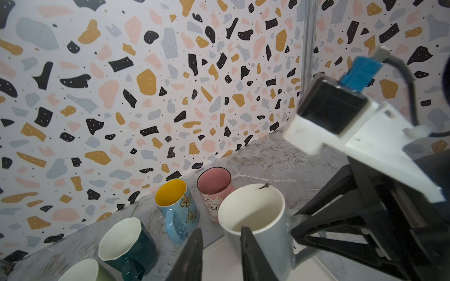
In gripper coordinates, the offset from the fingertips to the cream tray at pixel 219,265 is 0.1 inches to the left, 11.1 inches down and 5.5 inches forward.
